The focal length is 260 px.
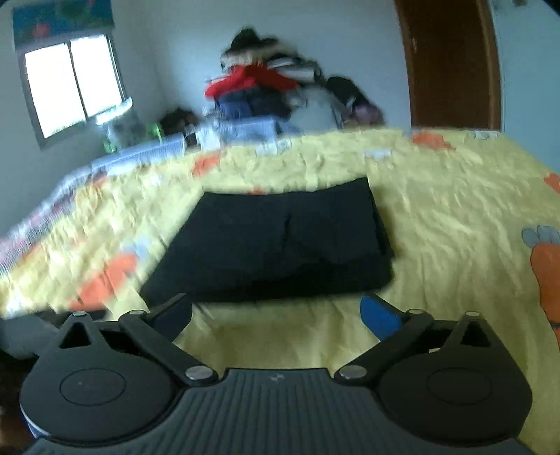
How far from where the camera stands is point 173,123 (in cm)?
244.0

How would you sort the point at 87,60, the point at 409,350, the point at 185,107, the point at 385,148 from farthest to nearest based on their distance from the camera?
the point at 185,107 → the point at 87,60 → the point at 385,148 → the point at 409,350

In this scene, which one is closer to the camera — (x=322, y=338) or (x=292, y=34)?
(x=322, y=338)

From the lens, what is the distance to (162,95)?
8.232 ft

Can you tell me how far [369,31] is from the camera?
1.69 meters

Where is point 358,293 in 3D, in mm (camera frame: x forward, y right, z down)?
(222, 70, 51)

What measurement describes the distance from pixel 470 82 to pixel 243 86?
79.57 inches

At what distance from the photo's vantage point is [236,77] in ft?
5.23

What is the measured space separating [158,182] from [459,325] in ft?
2.31

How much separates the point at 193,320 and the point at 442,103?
2.59 m

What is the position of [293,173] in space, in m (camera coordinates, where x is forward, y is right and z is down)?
(0.478, 0.026, -0.117)

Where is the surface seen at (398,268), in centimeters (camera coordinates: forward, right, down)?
(23.5, 11.5, 3.1)

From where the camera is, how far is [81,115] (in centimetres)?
171.7

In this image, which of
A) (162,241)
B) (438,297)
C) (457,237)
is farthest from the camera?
(162,241)

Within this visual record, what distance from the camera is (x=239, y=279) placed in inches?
9.47

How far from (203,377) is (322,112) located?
6.462ft

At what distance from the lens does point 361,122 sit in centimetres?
193.5

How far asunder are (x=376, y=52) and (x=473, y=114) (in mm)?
1082

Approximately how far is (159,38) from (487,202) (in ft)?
10.73

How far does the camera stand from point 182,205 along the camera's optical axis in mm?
475

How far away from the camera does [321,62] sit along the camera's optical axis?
1994 mm

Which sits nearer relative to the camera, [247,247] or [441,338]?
[441,338]

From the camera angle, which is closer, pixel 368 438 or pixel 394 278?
pixel 368 438
